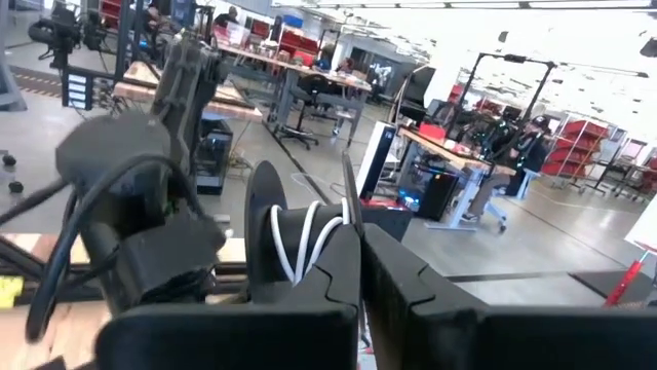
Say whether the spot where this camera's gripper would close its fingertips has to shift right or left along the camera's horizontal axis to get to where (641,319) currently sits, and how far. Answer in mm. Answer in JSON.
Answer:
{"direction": "right", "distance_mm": 23}

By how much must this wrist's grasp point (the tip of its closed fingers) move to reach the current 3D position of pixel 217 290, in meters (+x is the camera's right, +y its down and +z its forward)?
(-0.216, 0.182, 0.501)

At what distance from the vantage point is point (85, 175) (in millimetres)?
217

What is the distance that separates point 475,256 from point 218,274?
2.95 m

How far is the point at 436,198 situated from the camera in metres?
3.55

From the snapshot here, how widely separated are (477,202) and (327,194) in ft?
5.47

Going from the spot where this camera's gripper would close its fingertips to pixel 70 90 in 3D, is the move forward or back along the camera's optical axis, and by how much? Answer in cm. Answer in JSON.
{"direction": "forward", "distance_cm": 163.5}

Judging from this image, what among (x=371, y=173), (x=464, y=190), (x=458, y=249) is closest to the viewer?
(x=371, y=173)

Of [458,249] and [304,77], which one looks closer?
[458,249]

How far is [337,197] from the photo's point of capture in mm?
3489

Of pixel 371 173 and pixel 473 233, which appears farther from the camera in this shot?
pixel 473 233

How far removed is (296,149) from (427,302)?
183.68 inches

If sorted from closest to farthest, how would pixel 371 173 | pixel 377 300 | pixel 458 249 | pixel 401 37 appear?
pixel 377 300, pixel 371 173, pixel 458 249, pixel 401 37

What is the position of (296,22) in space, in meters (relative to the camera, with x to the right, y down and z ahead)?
(-0.499, -2.566, 5.245)

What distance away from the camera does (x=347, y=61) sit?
531.0 centimetres

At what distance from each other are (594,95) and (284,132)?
4482 mm

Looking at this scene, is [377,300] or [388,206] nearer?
[377,300]

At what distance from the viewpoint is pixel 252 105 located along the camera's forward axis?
2243 mm

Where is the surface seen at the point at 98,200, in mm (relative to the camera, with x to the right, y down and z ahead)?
(-152, 12, 216)

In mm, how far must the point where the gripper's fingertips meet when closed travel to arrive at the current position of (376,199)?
2541

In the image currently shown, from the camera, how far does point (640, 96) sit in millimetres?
4434

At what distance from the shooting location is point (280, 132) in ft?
16.79

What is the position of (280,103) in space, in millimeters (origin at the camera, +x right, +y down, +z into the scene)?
(-720, -1223, 5082)

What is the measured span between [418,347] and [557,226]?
18.225 ft

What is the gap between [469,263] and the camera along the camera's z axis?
2.90m

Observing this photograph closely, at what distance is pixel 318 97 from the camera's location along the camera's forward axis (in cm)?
508.2

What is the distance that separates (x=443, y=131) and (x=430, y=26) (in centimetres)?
207.9
